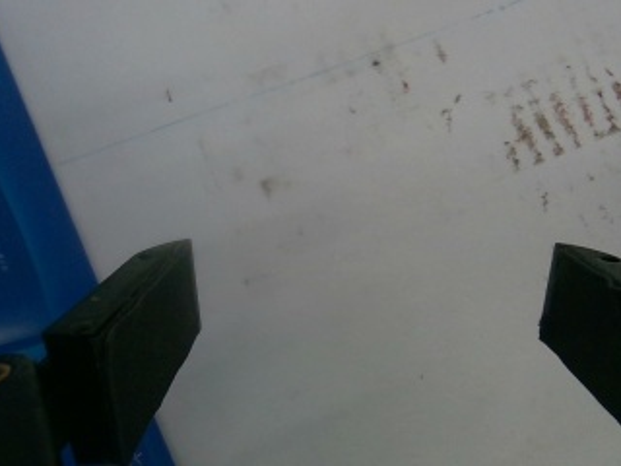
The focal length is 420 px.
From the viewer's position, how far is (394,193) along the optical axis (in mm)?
192

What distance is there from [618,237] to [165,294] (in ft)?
0.703

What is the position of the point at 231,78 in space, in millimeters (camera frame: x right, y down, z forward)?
(-35, -69, 189)

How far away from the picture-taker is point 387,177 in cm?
19.2

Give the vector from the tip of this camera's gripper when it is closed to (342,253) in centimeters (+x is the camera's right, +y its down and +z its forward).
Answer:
(0.1, 0.2, 7.7)

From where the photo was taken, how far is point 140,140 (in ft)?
0.608

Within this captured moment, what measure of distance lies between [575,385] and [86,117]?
25.6 centimetres

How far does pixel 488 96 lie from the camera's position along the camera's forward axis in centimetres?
19.7

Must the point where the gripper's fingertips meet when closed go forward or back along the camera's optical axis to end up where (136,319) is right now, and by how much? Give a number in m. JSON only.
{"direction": "back", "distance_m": 0.042}

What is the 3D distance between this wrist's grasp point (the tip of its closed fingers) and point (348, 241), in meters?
0.078

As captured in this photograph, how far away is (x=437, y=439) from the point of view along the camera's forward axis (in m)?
0.191

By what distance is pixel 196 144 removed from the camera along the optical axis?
0.613ft

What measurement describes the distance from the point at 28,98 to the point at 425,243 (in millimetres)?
184

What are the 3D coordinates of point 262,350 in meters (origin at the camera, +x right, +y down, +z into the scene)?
(-0.021, 0.052, 0.187)

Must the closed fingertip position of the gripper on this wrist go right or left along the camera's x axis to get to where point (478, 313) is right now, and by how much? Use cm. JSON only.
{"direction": "right", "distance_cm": 6.5}

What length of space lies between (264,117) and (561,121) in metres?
0.143

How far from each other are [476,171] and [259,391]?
0.463 feet

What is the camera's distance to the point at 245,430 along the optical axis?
186 millimetres

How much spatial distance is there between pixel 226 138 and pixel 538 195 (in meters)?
0.149

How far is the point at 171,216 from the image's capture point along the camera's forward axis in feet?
0.608

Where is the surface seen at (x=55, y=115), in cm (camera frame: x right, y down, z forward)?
(-10.9, -5.0, 18.3)

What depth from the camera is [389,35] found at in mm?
194
